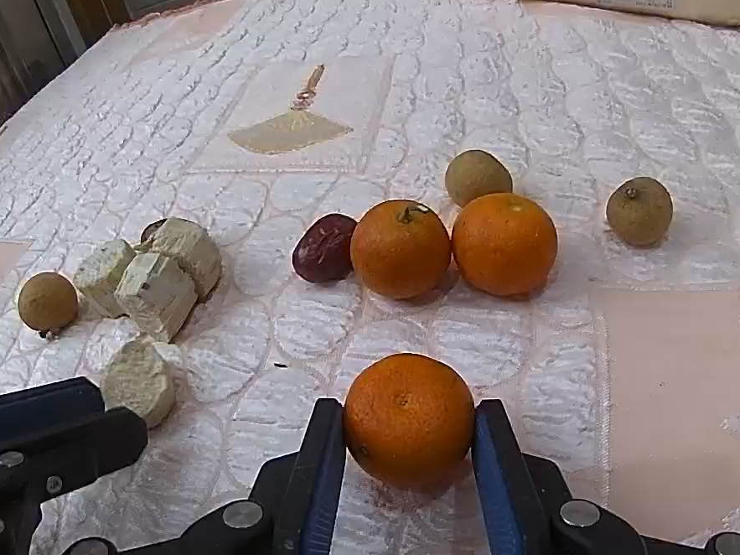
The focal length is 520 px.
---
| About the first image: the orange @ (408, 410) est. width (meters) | 0.030 |
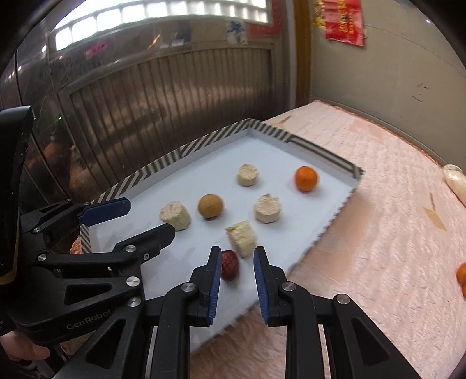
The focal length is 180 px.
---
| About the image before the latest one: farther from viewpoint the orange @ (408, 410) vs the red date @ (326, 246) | red date |
